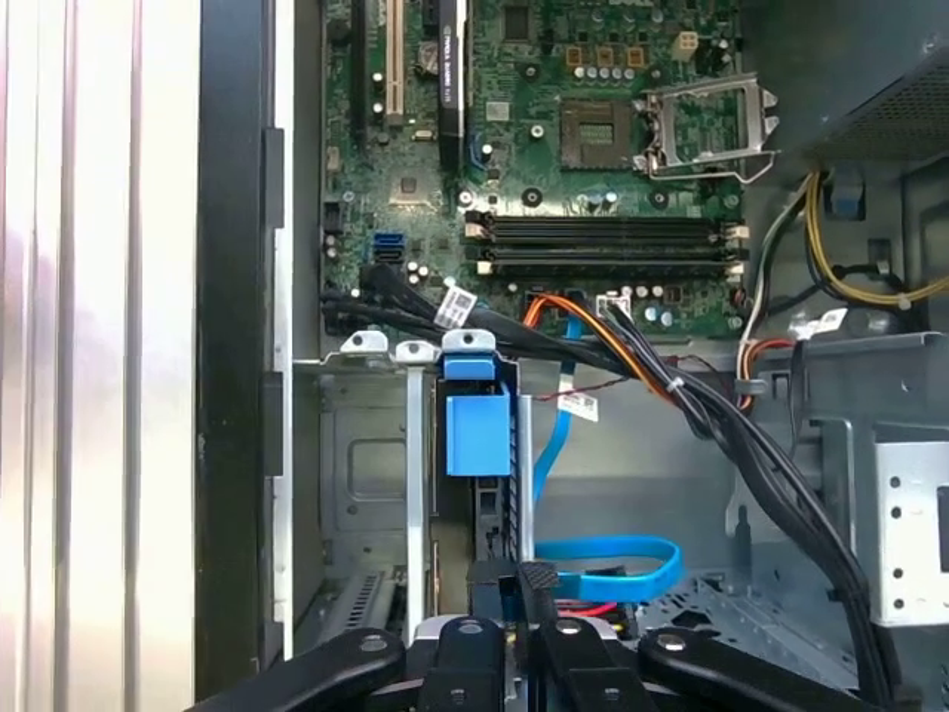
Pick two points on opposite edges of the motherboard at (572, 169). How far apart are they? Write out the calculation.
True size ≈ 23.2 cm
Edge pixels: (325, 169), (730, 169)
Size in pixels = 730 - 325 = 405 px
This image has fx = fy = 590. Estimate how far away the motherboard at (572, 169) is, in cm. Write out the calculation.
Depth = focal length · true size / size in pixels = 590 · 23.2 / 405 = 33.8 cm
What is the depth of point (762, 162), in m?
0.324
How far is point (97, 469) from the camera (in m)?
0.339
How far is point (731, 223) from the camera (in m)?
0.335
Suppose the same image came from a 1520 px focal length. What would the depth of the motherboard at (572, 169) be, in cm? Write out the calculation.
Depth = focal length · true size / size in pixels = 1520 · 23.2 / 405 = 87.1 cm
